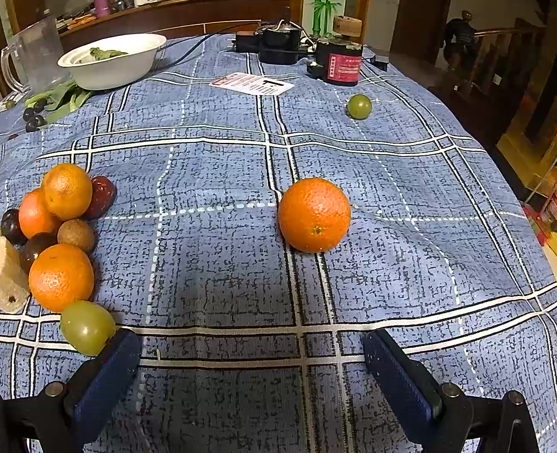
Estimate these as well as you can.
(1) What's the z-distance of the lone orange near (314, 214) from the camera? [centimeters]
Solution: 11.8cm
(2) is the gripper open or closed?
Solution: open
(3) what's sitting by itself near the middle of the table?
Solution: an orange
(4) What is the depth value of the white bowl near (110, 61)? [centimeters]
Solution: 22.3cm
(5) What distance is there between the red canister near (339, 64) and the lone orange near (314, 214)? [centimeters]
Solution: 25.1cm
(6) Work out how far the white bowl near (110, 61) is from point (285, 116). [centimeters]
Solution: 21.5cm
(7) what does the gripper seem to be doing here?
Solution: picking up or sorting fruit
